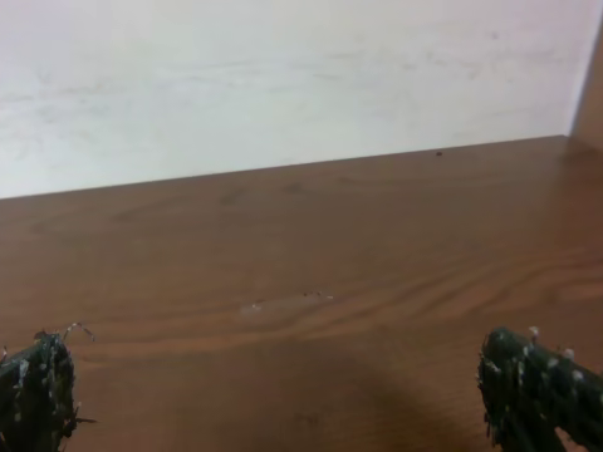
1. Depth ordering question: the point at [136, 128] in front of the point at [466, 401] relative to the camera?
Nope.
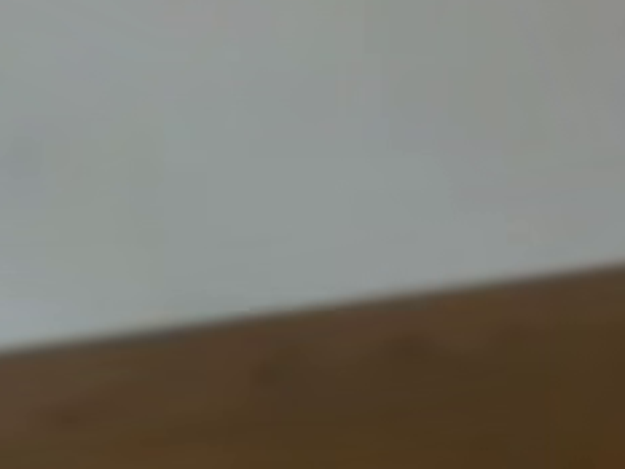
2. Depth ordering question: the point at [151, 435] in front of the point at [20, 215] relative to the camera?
Yep.
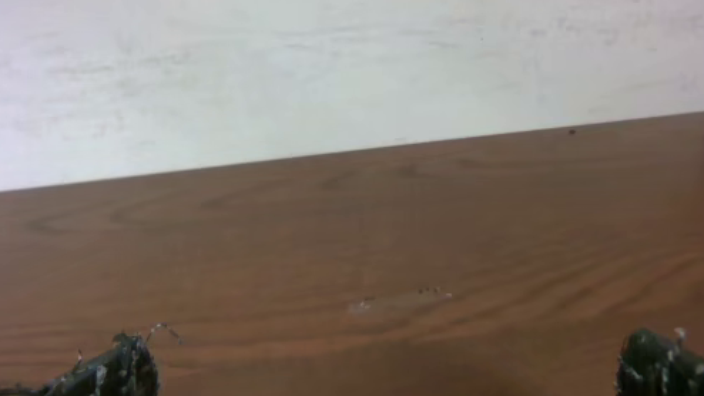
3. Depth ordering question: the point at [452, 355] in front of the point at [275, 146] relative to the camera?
Yep.
